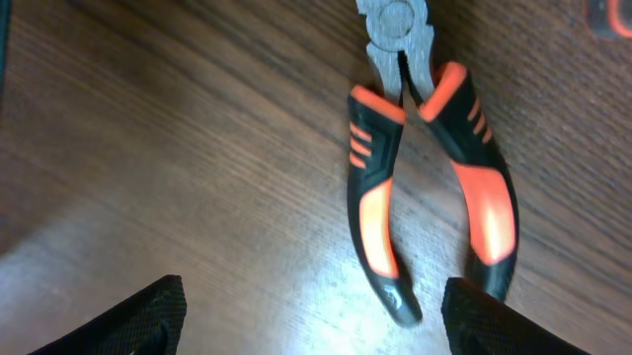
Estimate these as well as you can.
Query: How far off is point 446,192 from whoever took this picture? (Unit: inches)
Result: 4.7 in.
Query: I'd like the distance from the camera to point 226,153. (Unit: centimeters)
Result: 12.2 cm.
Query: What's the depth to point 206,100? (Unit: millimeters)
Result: 115 mm.
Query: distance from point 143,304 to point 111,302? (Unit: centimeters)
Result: 11.0 cm.
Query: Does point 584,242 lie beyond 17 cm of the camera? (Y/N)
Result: N.
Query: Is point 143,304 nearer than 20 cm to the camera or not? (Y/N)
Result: Y.
